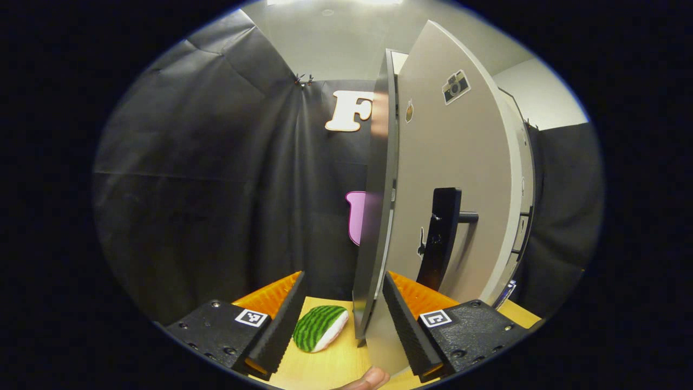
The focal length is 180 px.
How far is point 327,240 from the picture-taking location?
2.535 feet

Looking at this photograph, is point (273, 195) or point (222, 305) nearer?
point (222, 305)

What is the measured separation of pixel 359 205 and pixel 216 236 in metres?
0.558

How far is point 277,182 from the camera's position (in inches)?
25.91

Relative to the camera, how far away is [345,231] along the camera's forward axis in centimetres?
77.3

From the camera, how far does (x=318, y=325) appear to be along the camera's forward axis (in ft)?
1.236

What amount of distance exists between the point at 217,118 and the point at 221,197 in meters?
0.245

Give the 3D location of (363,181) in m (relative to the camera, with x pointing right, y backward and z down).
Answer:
(0.078, -0.750, -0.073)

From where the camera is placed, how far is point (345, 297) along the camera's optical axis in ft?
2.636

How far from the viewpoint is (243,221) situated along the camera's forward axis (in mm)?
487

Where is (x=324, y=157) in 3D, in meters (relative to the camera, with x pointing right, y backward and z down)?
(-0.095, -0.738, -0.195)

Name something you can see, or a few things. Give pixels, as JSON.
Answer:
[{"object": "table", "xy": [335, 362]}]

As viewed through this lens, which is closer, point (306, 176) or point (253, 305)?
point (253, 305)

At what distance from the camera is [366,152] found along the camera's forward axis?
2.392ft

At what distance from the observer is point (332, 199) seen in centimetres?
75.8

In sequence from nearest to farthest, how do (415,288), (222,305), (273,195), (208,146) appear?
1. (222,305)
2. (415,288)
3. (208,146)
4. (273,195)

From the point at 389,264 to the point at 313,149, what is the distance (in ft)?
2.026

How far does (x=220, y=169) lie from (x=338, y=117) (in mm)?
563
